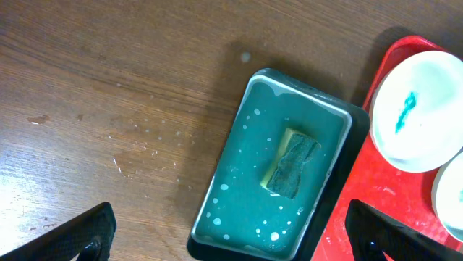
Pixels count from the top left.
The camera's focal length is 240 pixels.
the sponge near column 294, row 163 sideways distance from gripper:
9.1 cm to the right.
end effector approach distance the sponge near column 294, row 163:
21.9 cm.
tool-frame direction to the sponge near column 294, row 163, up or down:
Down.
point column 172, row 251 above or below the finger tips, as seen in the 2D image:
Below.
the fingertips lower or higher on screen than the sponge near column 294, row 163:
Lower.
